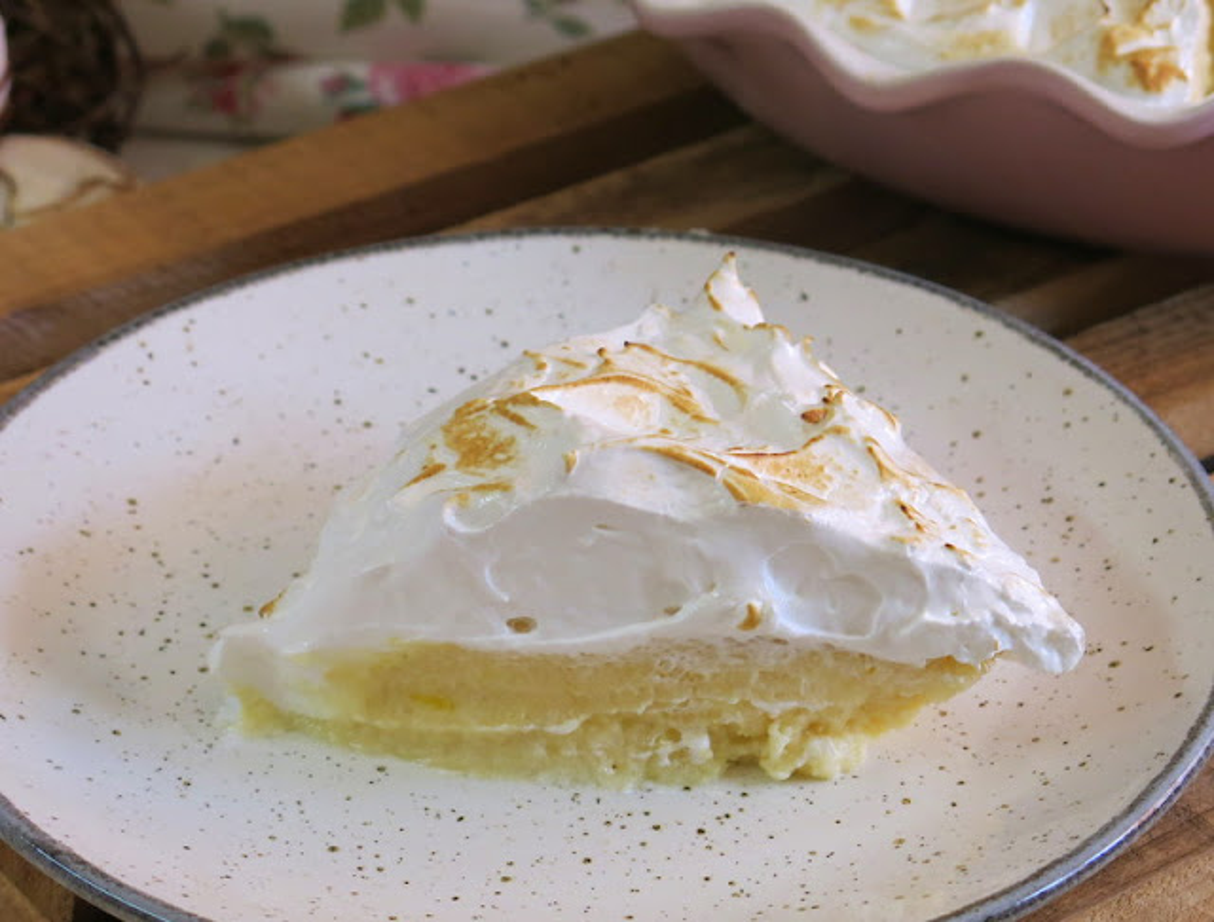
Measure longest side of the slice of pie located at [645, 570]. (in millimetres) 119
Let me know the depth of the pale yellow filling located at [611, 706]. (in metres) 0.393
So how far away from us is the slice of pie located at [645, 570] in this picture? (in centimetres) 38.1
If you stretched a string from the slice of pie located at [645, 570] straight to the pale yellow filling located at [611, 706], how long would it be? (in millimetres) 25
